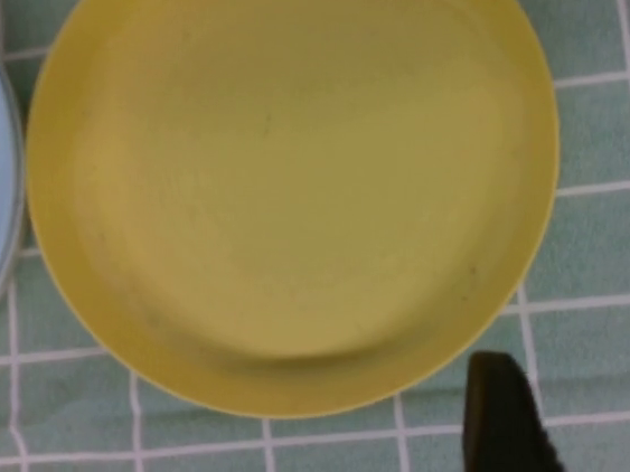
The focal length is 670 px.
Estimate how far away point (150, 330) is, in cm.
26.7
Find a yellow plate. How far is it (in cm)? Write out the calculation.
Pixel: (293, 158)
Edge pixels: (27, 176), (557, 176)
Span in pixels = 557 - 27 = 530 px
Physical span ≈ 20.5 cm
Distance from the camera = focal length × physical span / span in pixels = 670 × 20.5 / 530 = 25.9 cm
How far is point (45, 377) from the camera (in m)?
0.280
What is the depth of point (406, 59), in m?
0.268
